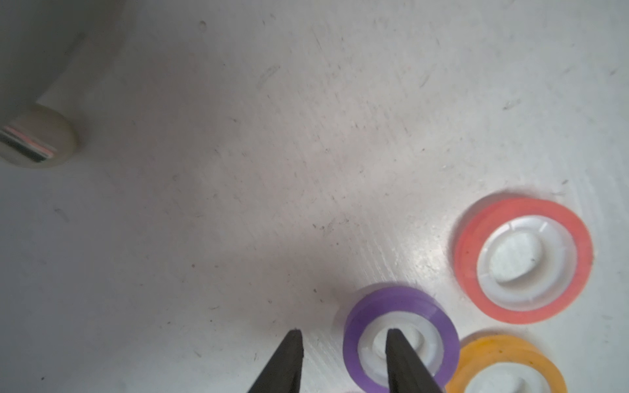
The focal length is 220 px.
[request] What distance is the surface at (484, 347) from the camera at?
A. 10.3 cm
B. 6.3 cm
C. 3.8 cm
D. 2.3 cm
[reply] A. 10.3 cm
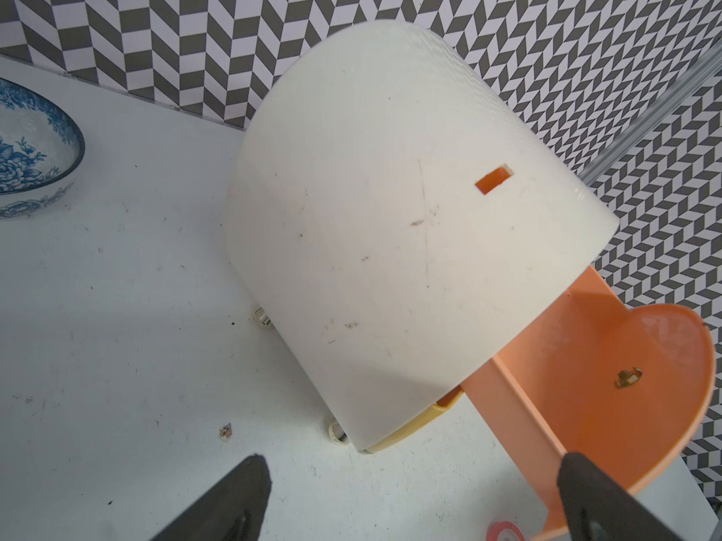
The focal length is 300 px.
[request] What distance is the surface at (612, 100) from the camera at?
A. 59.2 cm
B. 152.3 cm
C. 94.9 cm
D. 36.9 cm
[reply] A. 59.2 cm
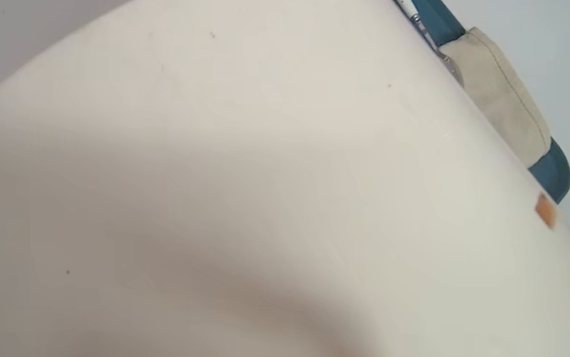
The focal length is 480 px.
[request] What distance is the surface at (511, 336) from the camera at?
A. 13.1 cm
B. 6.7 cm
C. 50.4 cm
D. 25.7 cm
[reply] A. 13.1 cm
